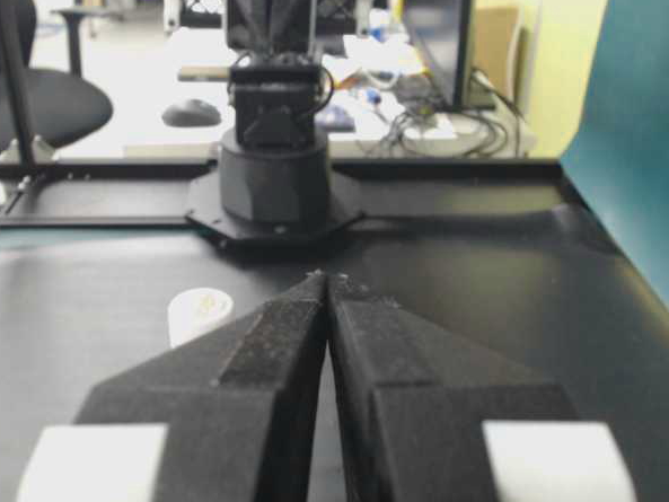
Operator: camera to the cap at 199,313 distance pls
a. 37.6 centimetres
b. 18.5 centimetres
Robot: a
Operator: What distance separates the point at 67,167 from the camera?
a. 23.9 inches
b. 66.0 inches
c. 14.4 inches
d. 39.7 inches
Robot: d
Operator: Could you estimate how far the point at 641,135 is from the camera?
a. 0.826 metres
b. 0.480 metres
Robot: a
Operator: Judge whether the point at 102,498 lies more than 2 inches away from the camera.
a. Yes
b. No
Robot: a
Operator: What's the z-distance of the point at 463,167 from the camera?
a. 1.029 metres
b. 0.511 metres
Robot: a
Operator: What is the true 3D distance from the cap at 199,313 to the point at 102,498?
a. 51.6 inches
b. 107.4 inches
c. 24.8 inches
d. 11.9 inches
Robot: d
